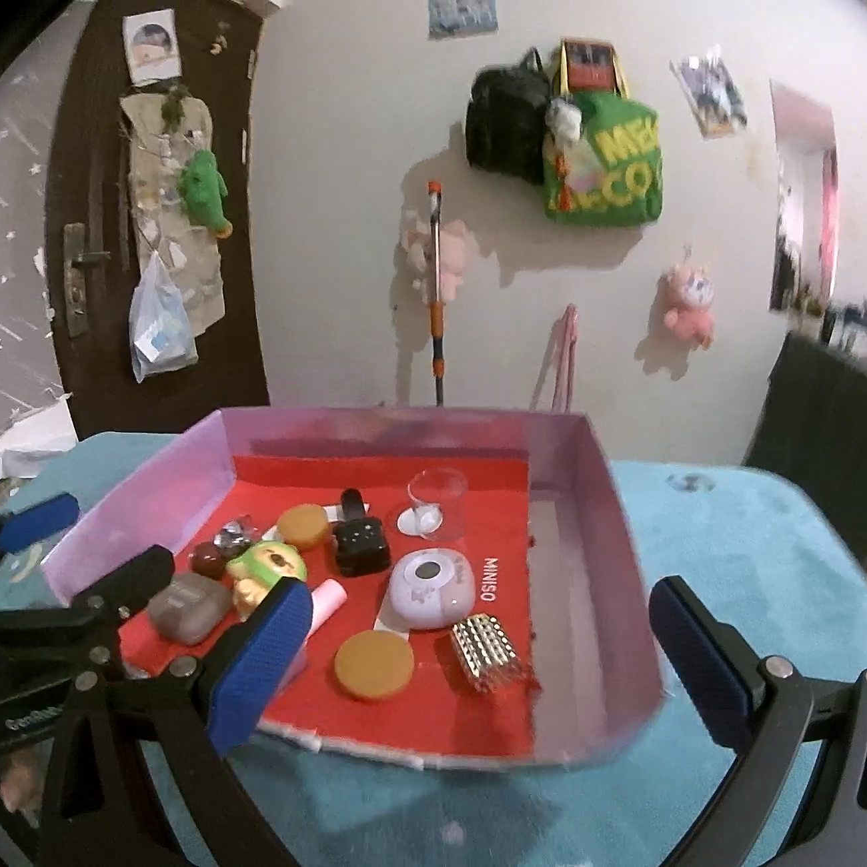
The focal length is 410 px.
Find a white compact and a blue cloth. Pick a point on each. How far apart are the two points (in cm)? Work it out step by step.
White compact: at (431, 582), depth: about 20.1 cm
Blue cloth: at (750, 543), depth: about 25.6 cm
Offset across the image: about 22.9 cm
Depth offset = 25.6 - 20.1 = 5.5 cm
Total distance = sqrt(offset across the image^2 + depth offset^2) = sqrt(22.9^2 + 5.5^2) = 23.6 cm
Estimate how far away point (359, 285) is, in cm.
116.6
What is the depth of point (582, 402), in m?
1.287
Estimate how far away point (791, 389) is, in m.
1.037
